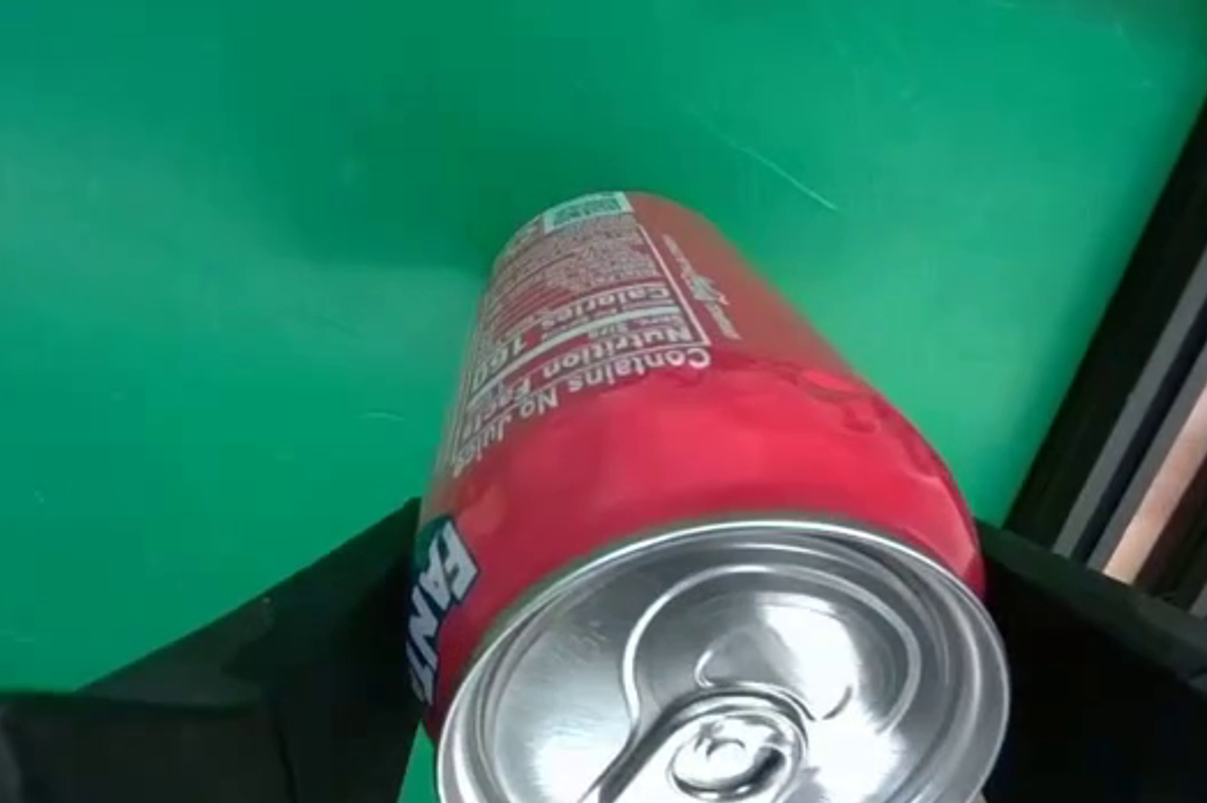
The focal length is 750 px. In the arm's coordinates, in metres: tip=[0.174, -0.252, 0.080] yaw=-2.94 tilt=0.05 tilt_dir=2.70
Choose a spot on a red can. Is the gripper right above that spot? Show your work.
Red can: at (709, 543)
Spot straight below the gripper: (691, 538)
Offset right in the image ~ -0.004 m
Offset up in the image ~ 0.023 m
Image right, in the arm's axes = (cos(yaw), sin(yaw)) = (cos(-2.94), sin(-2.94)) = (-0.980, -0.200)
Image up, in the arm's axes = (-sin(yaw), cos(yaw)) = (0.200, -0.980)
Move = offset right * image right + offset up * image up = -0.004 * (-0.980, -0.200) + 0.023 * (0.200, -0.980) = (0.009, -0.022) m
New position = tip + move = (0.174, -0.252) + (0.009, -0.022) = (0.183, -0.274) m
Distance to move = sqrt(0.009**2 + (-0.022)**2) = 0.024 m
Lined up (within 0.02 m)? 0.024 >= 0.02, so no
